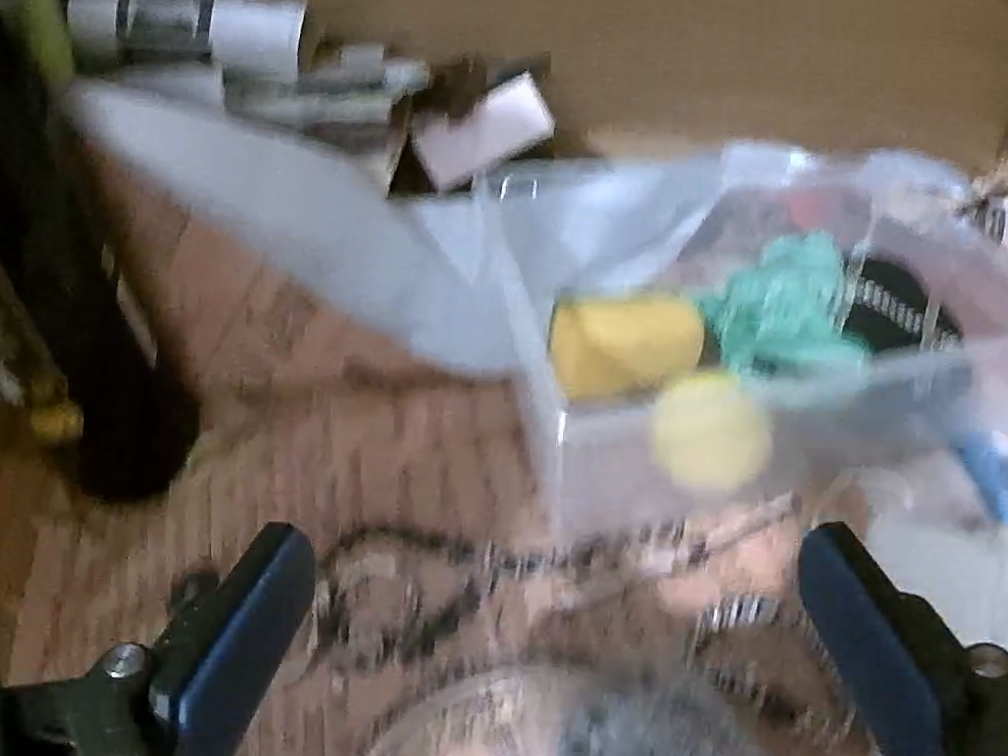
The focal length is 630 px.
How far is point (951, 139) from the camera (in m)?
0.437
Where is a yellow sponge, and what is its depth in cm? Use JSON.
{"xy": [622, 342], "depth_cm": 25.5}
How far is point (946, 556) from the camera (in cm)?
16.5
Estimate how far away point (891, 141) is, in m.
0.434
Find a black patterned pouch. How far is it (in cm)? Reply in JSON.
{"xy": [905, 308], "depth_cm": 26.9}
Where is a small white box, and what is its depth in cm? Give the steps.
Location: (480, 140)
Endpoints: (419, 163), (547, 104)
Apparent size = sqrt((547 - 419)^2 + (163 - 104)^2) = 141 px
Real size ≈ 7.5 cm
Depth = focal length * real size / apparent size = 630 * 7.5 / 141 = 33.5 cm
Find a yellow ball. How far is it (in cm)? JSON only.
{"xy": [708, 431], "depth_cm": 18.7}
